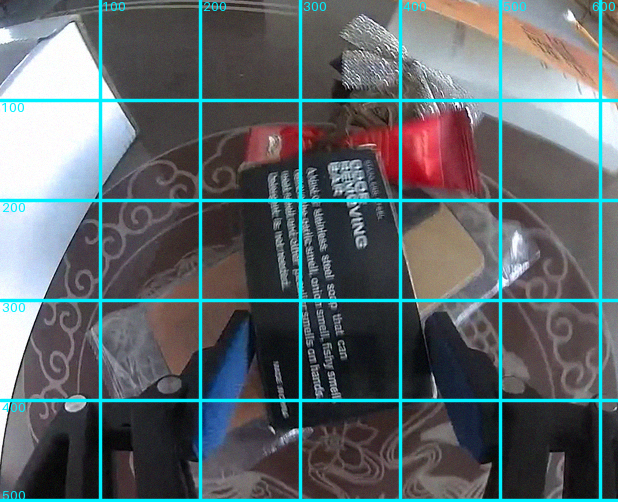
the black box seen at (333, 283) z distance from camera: 11 centimetres
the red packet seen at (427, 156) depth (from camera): 14 centimetres
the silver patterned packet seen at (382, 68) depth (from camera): 15 centimetres
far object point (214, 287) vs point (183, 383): point (214, 287)
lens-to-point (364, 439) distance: 13 centimetres
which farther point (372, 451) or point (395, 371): point (372, 451)
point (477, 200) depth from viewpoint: 17 centimetres
